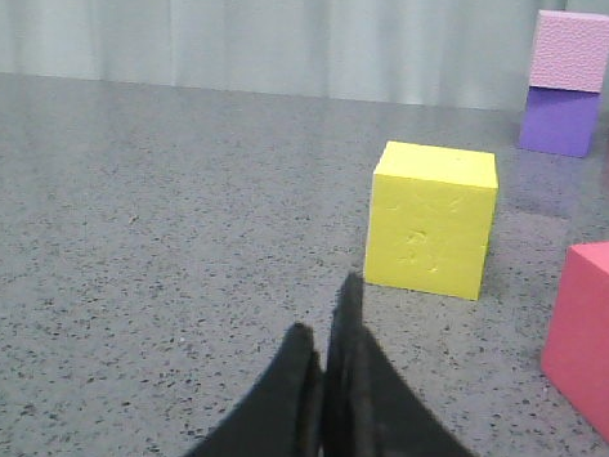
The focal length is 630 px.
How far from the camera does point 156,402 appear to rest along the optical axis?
241 mm

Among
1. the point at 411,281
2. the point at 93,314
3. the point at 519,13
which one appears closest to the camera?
the point at 93,314

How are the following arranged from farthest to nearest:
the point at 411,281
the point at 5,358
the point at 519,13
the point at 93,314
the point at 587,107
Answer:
the point at 519,13, the point at 587,107, the point at 411,281, the point at 93,314, the point at 5,358

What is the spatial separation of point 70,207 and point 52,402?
0.194 m

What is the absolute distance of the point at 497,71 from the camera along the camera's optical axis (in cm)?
72.1

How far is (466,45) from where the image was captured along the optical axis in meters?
0.713

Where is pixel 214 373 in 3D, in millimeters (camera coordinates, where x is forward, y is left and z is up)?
(257, 36, -59)

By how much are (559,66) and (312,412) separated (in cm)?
51.7

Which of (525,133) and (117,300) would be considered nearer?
(117,300)

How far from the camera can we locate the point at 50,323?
0.940 feet

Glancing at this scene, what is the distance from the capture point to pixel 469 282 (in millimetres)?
316

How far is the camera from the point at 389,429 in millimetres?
80

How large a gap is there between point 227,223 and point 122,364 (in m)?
0.149

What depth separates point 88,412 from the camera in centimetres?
23.4

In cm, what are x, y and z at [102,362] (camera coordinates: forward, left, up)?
(26.2, 8.2, -5.4)

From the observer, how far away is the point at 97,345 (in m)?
0.272

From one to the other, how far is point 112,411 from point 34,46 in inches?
25.32

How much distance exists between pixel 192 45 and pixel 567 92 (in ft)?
1.373

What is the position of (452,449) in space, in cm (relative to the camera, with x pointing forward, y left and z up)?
(7.7, -1.8, -2.7)

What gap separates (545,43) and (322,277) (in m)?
0.334

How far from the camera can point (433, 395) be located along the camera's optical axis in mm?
248

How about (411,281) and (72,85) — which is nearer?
(411,281)

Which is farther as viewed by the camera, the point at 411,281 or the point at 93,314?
the point at 411,281
